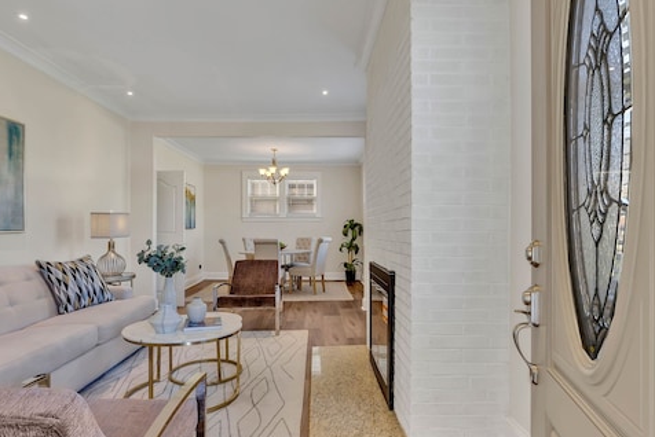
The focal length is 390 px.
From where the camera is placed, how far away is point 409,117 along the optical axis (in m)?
2.14

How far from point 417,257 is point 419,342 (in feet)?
1.49

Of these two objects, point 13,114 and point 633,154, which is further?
point 13,114

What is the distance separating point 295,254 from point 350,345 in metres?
4.23

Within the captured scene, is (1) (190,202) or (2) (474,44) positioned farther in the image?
(1) (190,202)

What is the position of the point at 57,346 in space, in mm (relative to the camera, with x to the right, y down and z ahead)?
(-1716, 820, 2465)

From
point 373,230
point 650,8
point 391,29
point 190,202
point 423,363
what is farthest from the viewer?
point 190,202

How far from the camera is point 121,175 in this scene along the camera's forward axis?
5317 millimetres

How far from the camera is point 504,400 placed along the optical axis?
2.06 m

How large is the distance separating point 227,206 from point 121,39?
5.33 metres

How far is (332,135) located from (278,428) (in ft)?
13.6

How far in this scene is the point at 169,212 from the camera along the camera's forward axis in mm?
6623

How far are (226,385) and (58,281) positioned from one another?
173cm

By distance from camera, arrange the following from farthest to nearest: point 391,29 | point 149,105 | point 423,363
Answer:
point 149,105 → point 391,29 → point 423,363

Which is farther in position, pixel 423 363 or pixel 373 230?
pixel 373 230

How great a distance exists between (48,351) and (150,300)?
1.44 m

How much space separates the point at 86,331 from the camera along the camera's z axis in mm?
2753

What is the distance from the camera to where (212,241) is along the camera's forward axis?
8.57 meters

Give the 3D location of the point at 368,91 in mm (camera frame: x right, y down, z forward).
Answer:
(388, -1209, 3804)

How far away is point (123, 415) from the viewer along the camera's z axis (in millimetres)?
1597

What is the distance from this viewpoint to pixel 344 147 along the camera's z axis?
6.97m

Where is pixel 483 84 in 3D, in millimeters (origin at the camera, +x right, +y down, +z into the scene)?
(821, -701, 2089)

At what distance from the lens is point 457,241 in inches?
81.9
